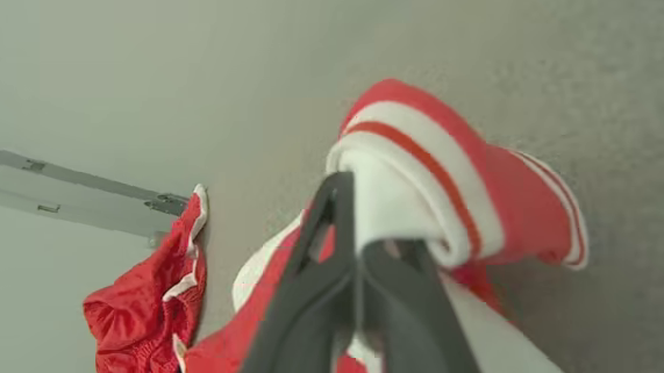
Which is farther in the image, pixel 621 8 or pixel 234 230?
pixel 234 230

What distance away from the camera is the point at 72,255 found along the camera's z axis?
3.546ft

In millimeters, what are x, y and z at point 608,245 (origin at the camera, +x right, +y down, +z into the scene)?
(101, 22, 211)

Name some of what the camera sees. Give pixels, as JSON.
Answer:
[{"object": "white striped cloth", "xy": [425, 189]}]

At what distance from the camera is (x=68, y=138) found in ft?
3.177

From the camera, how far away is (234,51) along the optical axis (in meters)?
0.805

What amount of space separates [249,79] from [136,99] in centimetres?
19.1

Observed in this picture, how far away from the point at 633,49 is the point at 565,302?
0.106 metres

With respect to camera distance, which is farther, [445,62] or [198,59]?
[198,59]

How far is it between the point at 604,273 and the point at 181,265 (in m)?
0.444

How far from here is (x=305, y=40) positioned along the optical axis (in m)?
0.783

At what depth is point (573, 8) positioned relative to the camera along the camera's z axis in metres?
0.264

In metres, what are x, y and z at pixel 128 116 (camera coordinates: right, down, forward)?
(-0.335, -0.115, 0.937)

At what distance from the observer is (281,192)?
17.49 inches

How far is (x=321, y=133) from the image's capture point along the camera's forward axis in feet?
1.384

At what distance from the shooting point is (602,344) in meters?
0.203

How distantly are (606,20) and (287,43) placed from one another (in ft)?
1.936
